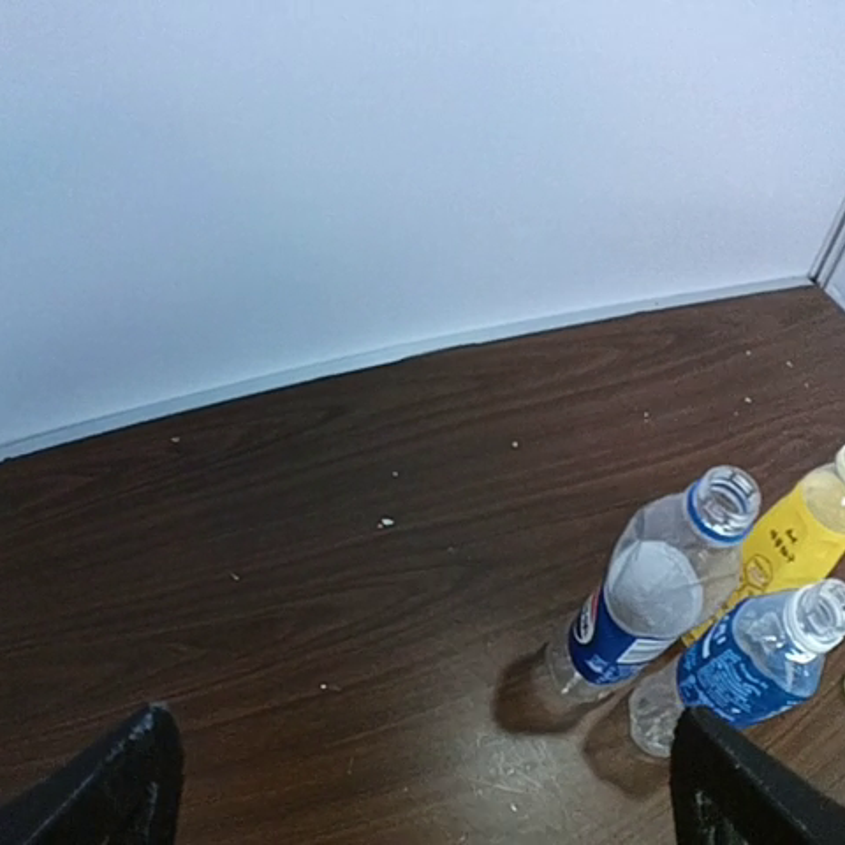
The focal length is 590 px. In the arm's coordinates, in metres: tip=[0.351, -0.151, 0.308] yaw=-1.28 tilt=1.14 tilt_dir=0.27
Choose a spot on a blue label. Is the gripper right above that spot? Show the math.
Blue label: at (719, 678)
Going straight down, the gripper lands at: (404, 835)
Error right in the image ≈ 0.151 m
Error up in the image ≈ 0.058 m
Image right, in the arm's axes = (cos(yaw), sin(yaw)) = (cos(-1.28), sin(-1.28)) = (0.287, -0.958)
Image up, in the arm's axes = (-sin(yaw), cos(yaw)) = (0.958, 0.287)
Move = error right · image right + error up · image up = 0.151 · (0.287, -0.958) + 0.058 · (0.958, 0.287) = (0.099, -0.128) m
New position = tip + move = (0.351, -0.151) + (0.099, -0.128) = (0.450, -0.279) m
Distance to move = √(0.099² + (-0.128)²) = 0.162 m
Lined up (within 0.02 m)? 0.162 ≥ 0.02, so no
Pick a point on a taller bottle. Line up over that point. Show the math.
Taller bottle: at (676, 555)
Going straight down, the gripper lands at: (404, 835)
Error right in the image ≈ 0.111 m
Error up in the image ≈ 0.097 m
Image right, in the arm's axes = (cos(yaw), sin(yaw)) = (cos(-1.28), sin(-1.28)) = (0.287, -0.958)
Image up, in the arm's axes = (-sin(yaw), cos(yaw)) = (0.958, 0.287)
Move = error right · image right + error up · image up = 0.111 · (0.287, -0.958) + 0.097 · (0.958, 0.287) = (0.125, -0.078) m
New position = tip + move = (0.351, -0.151) + (0.125, -0.078) = (0.476, -0.229) m
Distance to move = √(0.125² + (-0.078)²) = 0.147 m
Lined up before moving (within 0.02 m)? 0.147 ≥ 0.02, so no
